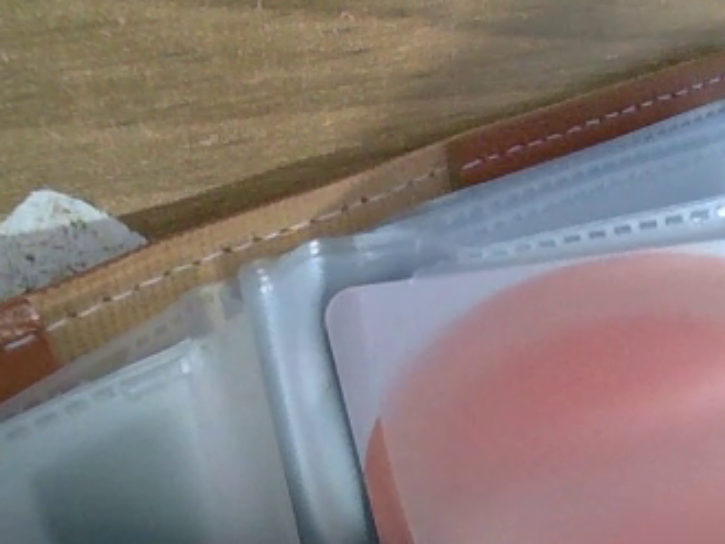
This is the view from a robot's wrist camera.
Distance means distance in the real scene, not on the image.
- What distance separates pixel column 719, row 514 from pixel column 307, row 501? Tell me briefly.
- About 1.6 inches, straight-line.
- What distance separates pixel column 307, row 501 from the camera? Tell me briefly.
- The depth is 3.2 inches.
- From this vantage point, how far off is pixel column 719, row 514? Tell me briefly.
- It's 3.2 inches away.
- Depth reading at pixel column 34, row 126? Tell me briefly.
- Looks like 2.7 inches.
